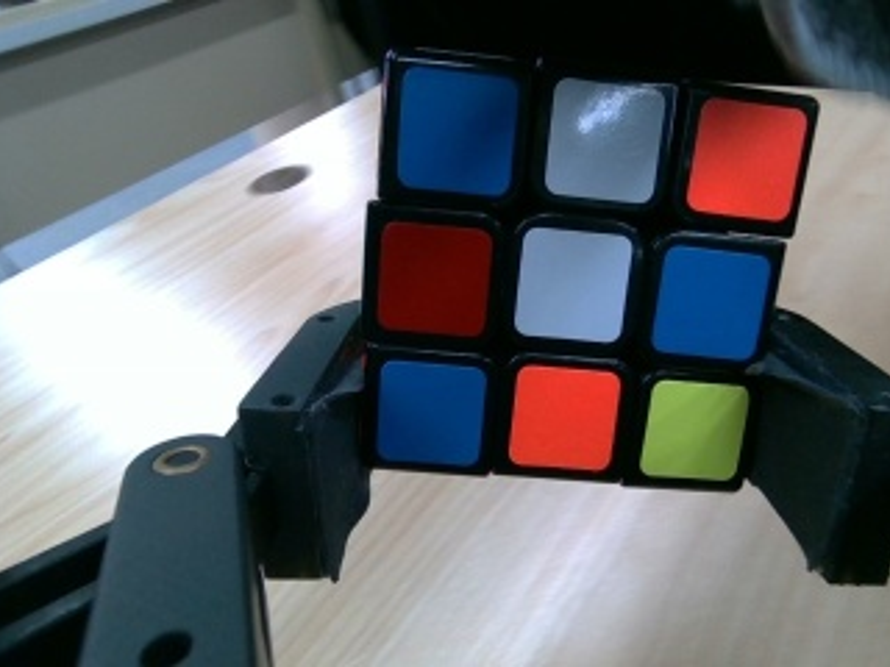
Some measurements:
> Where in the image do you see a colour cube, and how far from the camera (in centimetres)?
[579, 273], 8.2 centimetres
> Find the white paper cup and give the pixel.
no white paper cup in view
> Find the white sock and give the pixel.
no white sock visible
